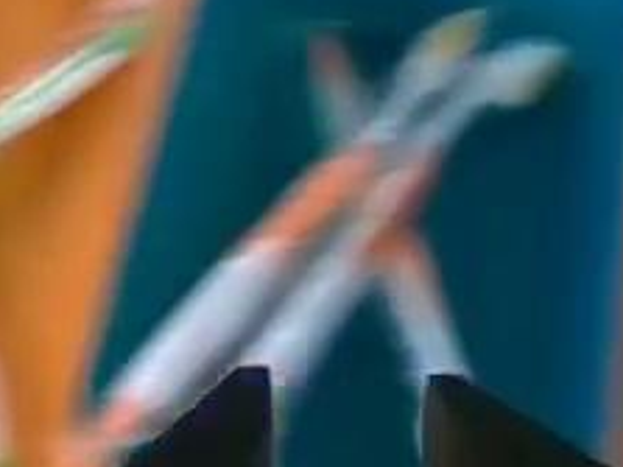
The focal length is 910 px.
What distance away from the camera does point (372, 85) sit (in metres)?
0.309

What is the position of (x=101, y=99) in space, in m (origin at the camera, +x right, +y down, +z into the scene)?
(-0.075, -0.048, 0.321)

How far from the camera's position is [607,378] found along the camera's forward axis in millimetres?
219

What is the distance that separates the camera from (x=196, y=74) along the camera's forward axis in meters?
0.258

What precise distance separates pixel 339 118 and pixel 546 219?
74 mm

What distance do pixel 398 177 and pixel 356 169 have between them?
0.013 meters

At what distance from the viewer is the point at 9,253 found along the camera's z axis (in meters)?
0.302

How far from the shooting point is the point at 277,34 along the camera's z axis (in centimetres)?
32.0

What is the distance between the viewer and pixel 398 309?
0.242 m

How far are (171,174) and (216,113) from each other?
0.036 m

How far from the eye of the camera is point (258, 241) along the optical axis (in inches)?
9.57

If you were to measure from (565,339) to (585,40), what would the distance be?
99 mm

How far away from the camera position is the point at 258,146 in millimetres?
306

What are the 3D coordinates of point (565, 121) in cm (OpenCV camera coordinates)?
(8.1, -3.6, 29.5)

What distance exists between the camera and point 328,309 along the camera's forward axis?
0.224 m

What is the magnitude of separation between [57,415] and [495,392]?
0.446 feet

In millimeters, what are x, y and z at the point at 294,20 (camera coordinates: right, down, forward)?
(-6, -74, 320)
